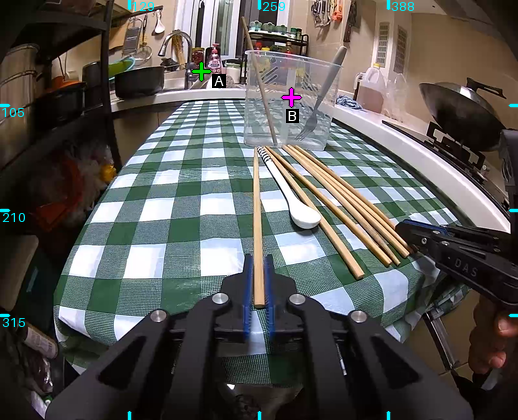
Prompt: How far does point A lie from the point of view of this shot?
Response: 99.1 cm

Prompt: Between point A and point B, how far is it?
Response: 108.6 cm

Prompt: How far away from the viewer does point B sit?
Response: 26.6 cm

